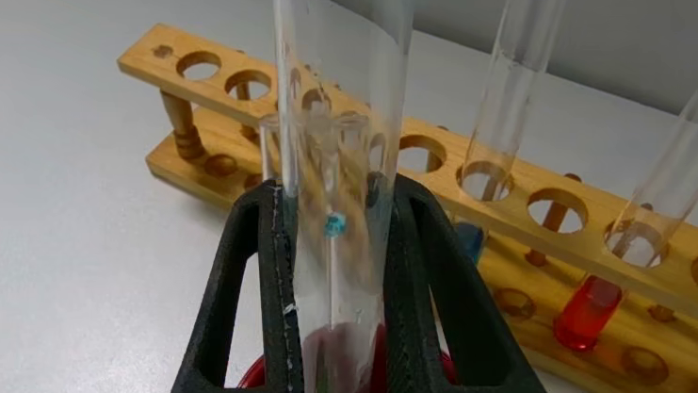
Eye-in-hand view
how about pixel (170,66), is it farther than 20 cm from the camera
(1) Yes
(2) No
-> (1) Yes
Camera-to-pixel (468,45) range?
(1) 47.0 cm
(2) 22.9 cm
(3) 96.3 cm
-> (1) 47.0 cm
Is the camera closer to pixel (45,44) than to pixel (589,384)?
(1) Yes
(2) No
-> (2) No
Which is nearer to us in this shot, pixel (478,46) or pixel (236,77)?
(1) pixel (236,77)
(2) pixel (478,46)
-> (1) pixel (236,77)
